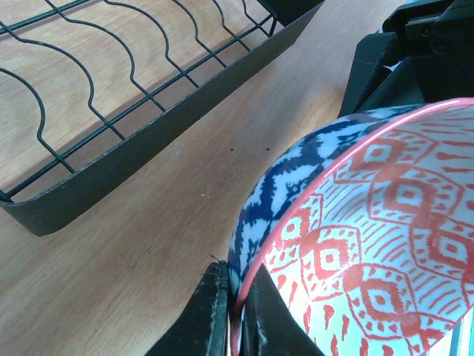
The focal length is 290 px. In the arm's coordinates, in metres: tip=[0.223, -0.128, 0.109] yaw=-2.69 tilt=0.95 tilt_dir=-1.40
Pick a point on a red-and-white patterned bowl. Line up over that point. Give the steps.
Red-and-white patterned bowl: at (367, 259)
Going straight down, the gripper lands at: (178, 295)
Gap right in the image ≈ 0.070 m
Gap up in the image ≈ 0.013 m
Image right, in the arm's axes = (cos(yaw), sin(yaw)) = (cos(-2.69), sin(-2.69)) = (-0.900, -0.436)
Image up, in the arm's axes = (-sin(yaw), cos(yaw)) = (0.436, -0.900)
Move = gap right × image right + gap up × image up = 0.070 × (-0.900, -0.436) + 0.013 × (0.436, -0.900) = (-0.057, -0.042) m
Goal = tip + move = (0.223, -0.128) + (-0.057, -0.042) = (0.166, -0.170) m
Length of the move = √((-0.057)² + (-0.042)²) = 0.071 m
Lined up already (within 0.02 m)? 0.071 ≥ 0.02, so no
